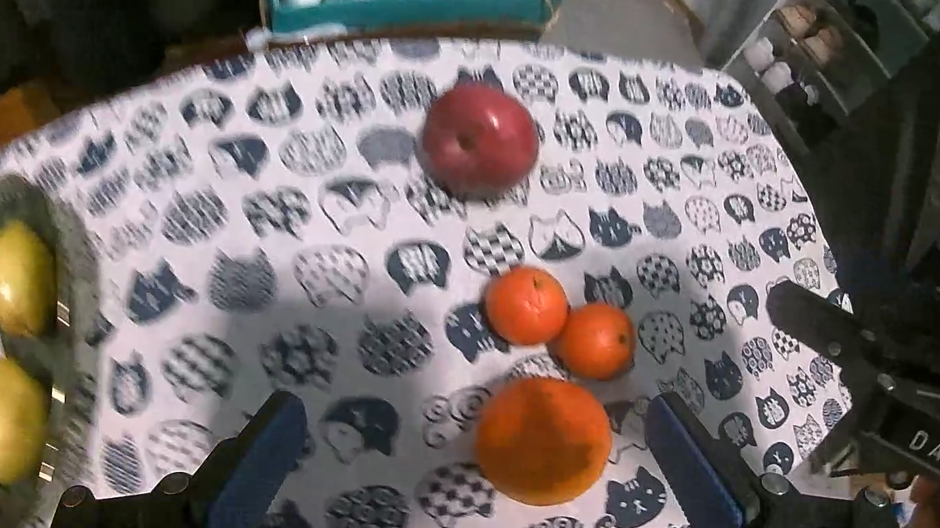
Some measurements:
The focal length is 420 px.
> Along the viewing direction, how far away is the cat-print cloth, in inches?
8.6 in
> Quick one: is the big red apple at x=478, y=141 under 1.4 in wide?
Nope
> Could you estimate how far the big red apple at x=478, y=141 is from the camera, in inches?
9.0 in
